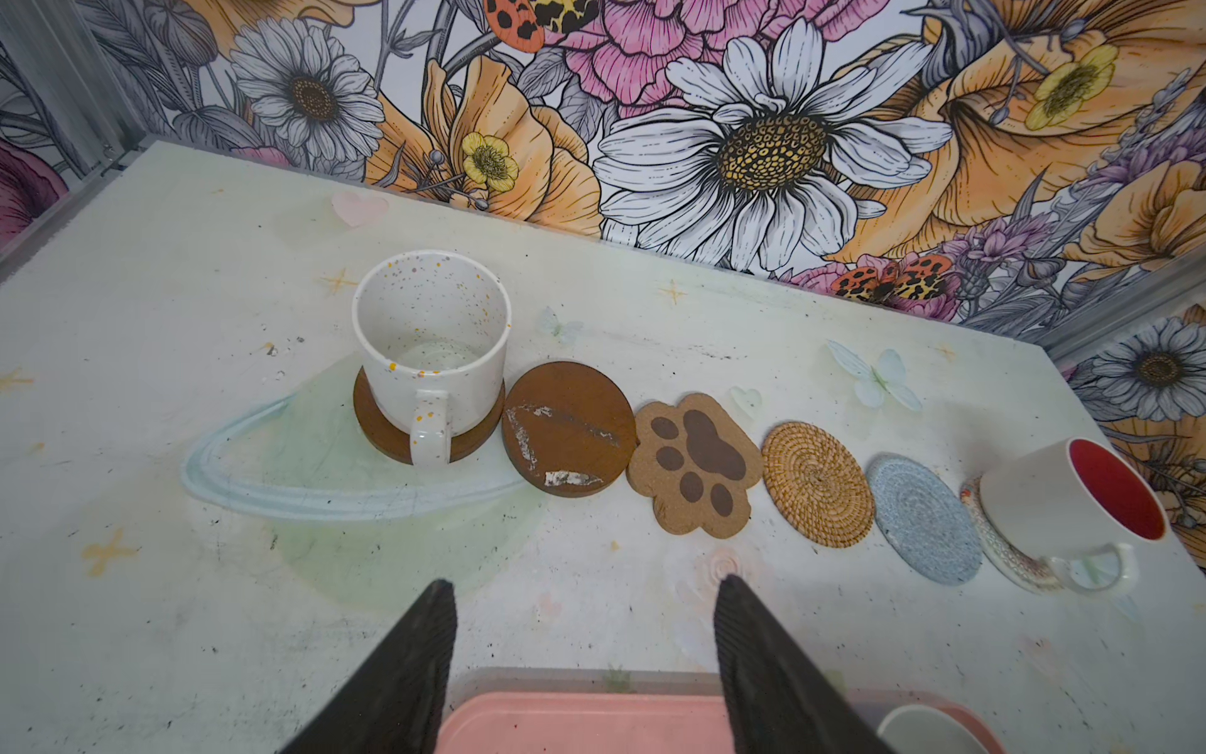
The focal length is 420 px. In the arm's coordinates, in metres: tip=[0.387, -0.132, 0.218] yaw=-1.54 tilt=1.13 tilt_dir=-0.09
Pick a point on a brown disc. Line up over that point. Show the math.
Brown disc: pixel (567, 415)
Spot straight below the gripper: (497, 673)
Error right in the image: about 0.035 m
Error up in the image: about 0.161 m
Image right, in the arm's axes = (cos(yaw), sin(yaw)) = (cos(-1.54), sin(-1.54)) = (0.031, -1.000)
Image up, in the arm's axes = (-sin(yaw), cos(yaw)) = (1.000, 0.031)
Move = error right * image right + error up * image up = 0.035 * (0.031, -1.000) + 0.161 * (1.000, 0.031) = (0.162, -0.030) m
New position = tip + move = (0.387, -0.132) + (0.162, -0.030) = (0.549, -0.162) m
Distance to move = sqrt(0.162^2 + (-0.030)^2) = 0.165 m
Already lined up (within 0.02 m)? 0.165 >= 0.02, so no
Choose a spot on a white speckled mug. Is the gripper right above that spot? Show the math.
White speckled mug: pixel (429, 302)
Spot straight below the gripper: (497, 673)
Error right in the image: about -0.077 m
Error up in the image: about 0.197 m
Image right, in the arm's axes = (cos(yaw), sin(yaw)) = (cos(-1.54), sin(-1.54)) = (0.031, -1.000)
Image up, in the arm's axes = (-sin(yaw), cos(yaw)) = (1.000, 0.031)
Move = error right * image right + error up * image up = -0.077 * (0.031, -1.000) + 0.197 * (1.000, 0.031) = (0.195, 0.083) m
New position = tip + move = (0.387, -0.132) + (0.195, 0.083) = (0.582, -0.049) m
Distance to move = sqrt(0.195^2 + 0.083^2) = 0.212 m
Lined up (within 0.02 m)? 0.212 >= 0.02, so no
